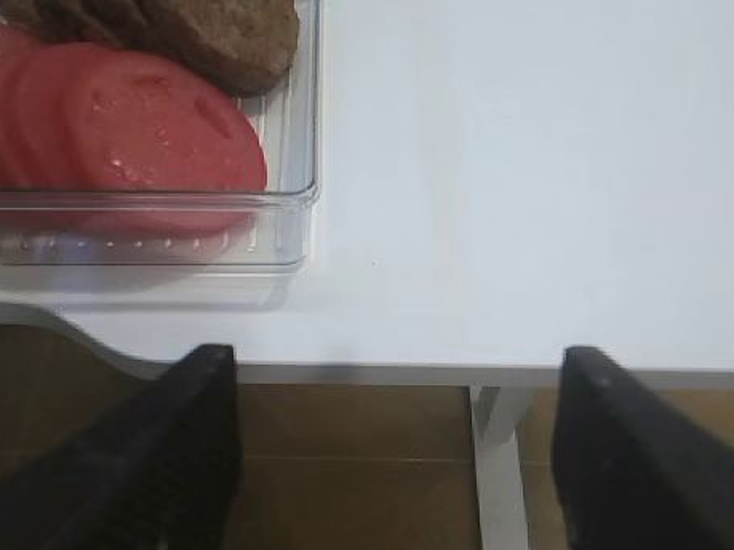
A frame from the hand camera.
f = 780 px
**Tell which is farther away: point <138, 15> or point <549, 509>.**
point <549, 509>

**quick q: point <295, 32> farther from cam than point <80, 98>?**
yes

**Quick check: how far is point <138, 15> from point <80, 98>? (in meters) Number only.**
0.054

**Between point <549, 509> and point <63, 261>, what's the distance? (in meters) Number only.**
0.954

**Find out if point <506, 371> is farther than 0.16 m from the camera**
yes

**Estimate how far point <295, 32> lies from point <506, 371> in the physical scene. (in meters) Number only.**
0.190

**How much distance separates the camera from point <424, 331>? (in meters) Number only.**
0.303

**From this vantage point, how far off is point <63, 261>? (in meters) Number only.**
0.311

